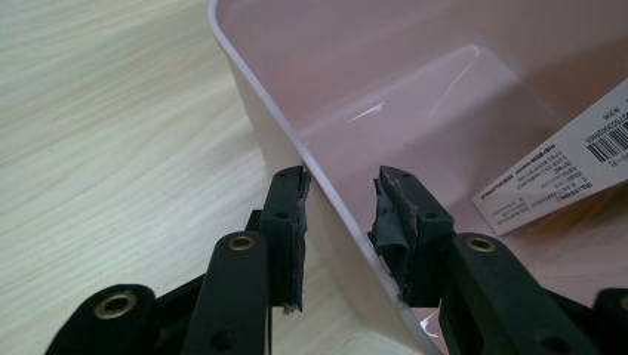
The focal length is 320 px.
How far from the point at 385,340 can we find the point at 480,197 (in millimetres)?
108

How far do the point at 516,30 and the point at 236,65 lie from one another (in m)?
0.232

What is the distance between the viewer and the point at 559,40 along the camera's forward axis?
21.3cm

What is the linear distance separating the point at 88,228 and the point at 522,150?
1.002ft

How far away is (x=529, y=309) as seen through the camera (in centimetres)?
5.1

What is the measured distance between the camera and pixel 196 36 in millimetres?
273

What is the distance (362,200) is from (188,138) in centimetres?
13.4

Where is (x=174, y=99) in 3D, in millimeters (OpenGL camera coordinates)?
(-109, 61, -249)

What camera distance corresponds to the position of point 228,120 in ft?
0.794

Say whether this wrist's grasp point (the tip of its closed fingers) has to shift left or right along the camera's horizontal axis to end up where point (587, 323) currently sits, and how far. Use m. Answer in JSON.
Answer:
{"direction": "right", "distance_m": 0.042}

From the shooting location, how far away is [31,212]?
0.707ft

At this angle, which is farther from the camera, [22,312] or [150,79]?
[150,79]

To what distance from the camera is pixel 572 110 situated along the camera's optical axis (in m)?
0.229

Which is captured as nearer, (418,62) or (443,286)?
(443,286)

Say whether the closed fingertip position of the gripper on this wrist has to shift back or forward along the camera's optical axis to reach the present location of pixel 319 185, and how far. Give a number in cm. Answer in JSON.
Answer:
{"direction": "back", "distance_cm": 2.8}

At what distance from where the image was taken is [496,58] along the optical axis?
10.13 inches

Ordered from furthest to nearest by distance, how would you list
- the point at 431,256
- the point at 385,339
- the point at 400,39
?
the point at 400,39 > the point at 385,339 > the point at 431,256

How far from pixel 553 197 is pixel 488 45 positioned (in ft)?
0.501

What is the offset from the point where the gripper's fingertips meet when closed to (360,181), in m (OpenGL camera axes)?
(0.023, 0.005, -0.110)

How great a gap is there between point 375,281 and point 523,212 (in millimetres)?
144

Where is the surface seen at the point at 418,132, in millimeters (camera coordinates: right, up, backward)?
(77, 33, -236)

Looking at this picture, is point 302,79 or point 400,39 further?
point 400,39

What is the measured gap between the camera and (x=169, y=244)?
0.208m

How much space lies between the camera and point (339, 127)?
0.237 m

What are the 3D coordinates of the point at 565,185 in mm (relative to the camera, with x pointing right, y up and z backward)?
(120, -4, -152)

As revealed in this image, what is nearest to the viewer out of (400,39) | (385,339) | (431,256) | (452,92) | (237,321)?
(237,321)

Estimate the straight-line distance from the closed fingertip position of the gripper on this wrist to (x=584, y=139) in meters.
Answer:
0.110
